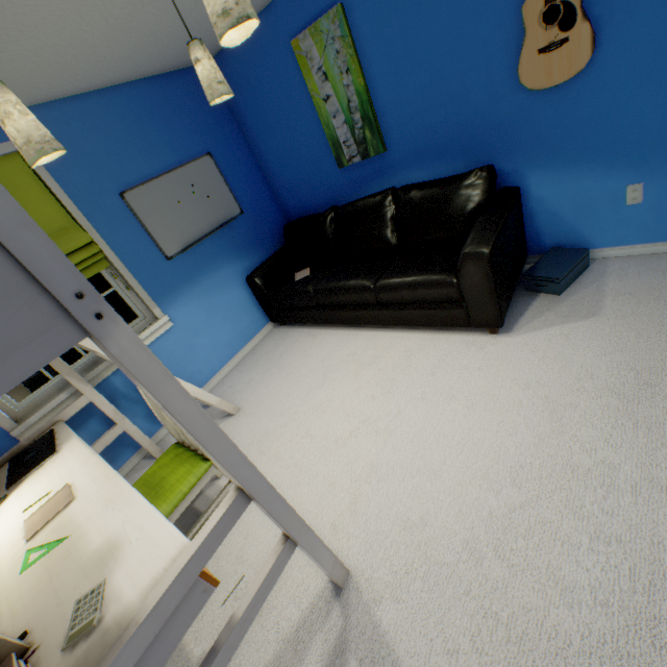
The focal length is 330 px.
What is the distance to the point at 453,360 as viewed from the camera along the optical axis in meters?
2.31

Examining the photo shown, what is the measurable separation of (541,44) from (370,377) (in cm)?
227

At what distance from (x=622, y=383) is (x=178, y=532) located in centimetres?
212

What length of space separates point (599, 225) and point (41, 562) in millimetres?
3626

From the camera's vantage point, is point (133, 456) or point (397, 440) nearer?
point (397, 440)

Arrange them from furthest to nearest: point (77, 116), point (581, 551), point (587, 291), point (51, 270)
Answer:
point (77, 116)
point (587, 291)
point (581, 551)
point (51, 270)

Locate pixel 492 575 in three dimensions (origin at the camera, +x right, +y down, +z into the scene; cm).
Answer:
(62, 95, 131)

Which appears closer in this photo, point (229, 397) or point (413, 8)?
point (413, 8)

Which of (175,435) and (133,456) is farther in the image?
(133,456)

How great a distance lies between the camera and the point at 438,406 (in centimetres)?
205

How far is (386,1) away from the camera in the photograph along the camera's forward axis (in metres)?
2.22

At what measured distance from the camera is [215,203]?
3.30 metres

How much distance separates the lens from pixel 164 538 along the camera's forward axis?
44.1 inches

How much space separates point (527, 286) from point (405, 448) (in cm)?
160

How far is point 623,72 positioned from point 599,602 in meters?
2.60

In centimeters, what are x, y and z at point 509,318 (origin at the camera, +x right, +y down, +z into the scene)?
(127, -11, 241)

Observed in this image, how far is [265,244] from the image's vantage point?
12.5ft

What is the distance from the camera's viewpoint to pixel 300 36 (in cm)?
261

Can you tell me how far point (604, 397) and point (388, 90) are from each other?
2537mm

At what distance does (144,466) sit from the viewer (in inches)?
110

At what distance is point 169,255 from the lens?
2.99m

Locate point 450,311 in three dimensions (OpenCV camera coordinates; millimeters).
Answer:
(828, -158, 2355)

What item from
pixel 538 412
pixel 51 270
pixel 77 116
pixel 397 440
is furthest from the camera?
pixel 77 116
